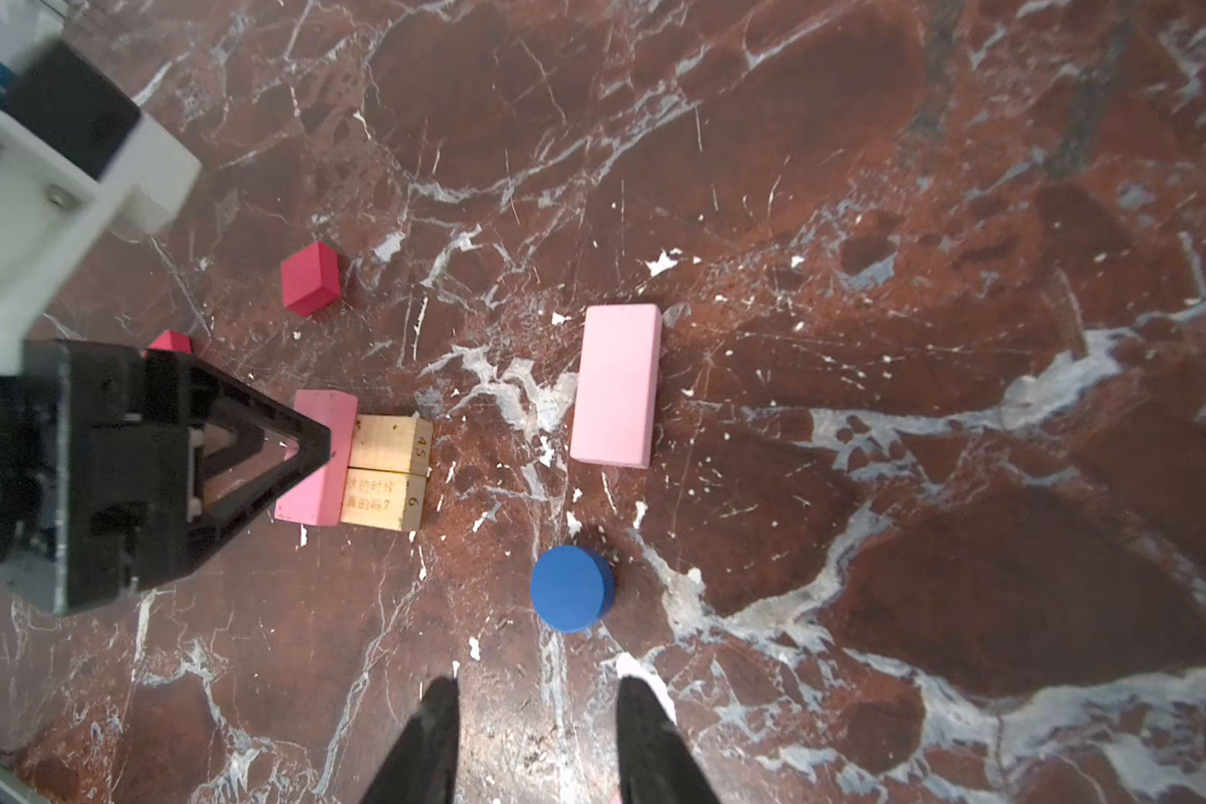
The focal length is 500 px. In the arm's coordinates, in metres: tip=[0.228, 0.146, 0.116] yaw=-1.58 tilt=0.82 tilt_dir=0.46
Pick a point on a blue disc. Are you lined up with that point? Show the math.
Blue disc: at (571, 582)
Going straight down, the gripper lands at: (651, 623)
Offset right in the picture ~ -0.026 m
Offset up in the picture ~ 0.014 m
Picture right, in the arm's axes = (cos(yaw), sin(yaw)) = (cos(-1.58), sin(-1.58)) = (-0.009, -1.000)
Picture up, in the arm's axes = (-sin(yaw), cos(yaw)) = (1.000, -0.009)
Move = offset right * picture right + offset up * picture up = -0.026 * (-0.009, -1.000) + 0.014 * (1.000, -0.009) = (0.014, 0.026) m
Target = tip + move = (0.228, 0.146) + (0.014, 0.026) = (0.242, 0.172) m
Distance to move = sqrt(0.014**2 + 0.026**2) = 0.030 m
Lined up (within 0.02 m)? 0.030 >= 0.02, so no
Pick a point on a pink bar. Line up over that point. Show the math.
Pink bar: at (610, 438)
Going straight down, the gripper lands at: (651, 623)
Offset right in the picture ~ -0.009 m
Offset up in the picture ~ 0.064 m
Picture right, in the arm's axes = (cos(yaw), sin(yaw)) = (cos(-1.58), sin(-1.58)) = (-0.009, -1.000)
Picture up, in the arm's axes = (-sin(yaw), cos(yaw)) = (1.000, -0.009)
Move = offset right * picture right + offset up * picture up = -0.009 * (-0.009, -1.000) + 0.064 * (1.000, -0.009) = (0.064, 0.008) m
Target = tip + move = (0.228, 0.146) + (0.064, 0.008) = (0.292, 0.154) m
Distance to move = sqrt(0.064**2 + 0.008**2) = 0.064 m
Lined up already (within 0.02 m)? 0.064 >= 0.02, so no
